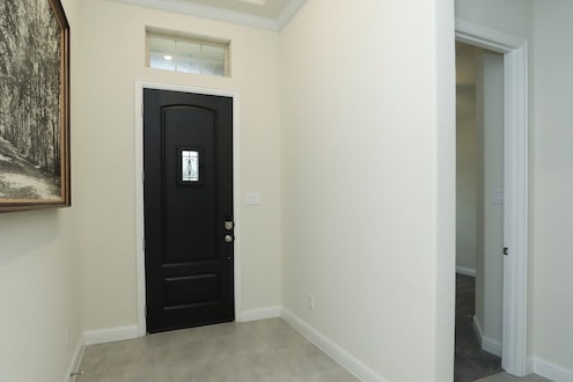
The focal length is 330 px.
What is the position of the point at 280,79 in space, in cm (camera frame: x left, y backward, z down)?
(6, -348, -115)

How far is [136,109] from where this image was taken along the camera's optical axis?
295 centimetres

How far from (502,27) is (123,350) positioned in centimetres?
370

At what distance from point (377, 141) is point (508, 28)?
125 centimetres

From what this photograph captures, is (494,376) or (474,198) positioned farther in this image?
(474,198)

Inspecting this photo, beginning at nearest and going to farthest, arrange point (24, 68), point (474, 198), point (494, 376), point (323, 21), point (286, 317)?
point (24, 68)
point (494, 376)
point (323, 21)
point (286, 317)
point (474, 198)

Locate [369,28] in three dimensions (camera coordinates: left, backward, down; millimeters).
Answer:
(-535, -2165, -1041)

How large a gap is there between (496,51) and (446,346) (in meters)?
2.00

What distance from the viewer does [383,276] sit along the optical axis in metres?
2.03

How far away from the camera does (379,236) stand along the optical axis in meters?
2.07

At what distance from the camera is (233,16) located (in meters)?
3.30

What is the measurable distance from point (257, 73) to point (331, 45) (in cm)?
104

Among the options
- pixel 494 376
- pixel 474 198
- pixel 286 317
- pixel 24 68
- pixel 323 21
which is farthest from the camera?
pixel 474 198

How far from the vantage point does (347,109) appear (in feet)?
7.81

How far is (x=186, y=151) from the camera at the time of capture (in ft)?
10.2

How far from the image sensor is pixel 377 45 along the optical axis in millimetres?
2090

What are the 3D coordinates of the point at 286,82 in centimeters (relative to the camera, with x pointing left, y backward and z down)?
(0, -335, -108)

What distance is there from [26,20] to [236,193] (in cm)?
215

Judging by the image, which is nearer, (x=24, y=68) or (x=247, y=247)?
(x=24, y=68)

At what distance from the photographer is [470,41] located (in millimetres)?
2205

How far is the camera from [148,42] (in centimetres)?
316

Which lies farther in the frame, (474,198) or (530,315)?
(474,198)

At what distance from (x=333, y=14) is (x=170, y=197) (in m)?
2.06
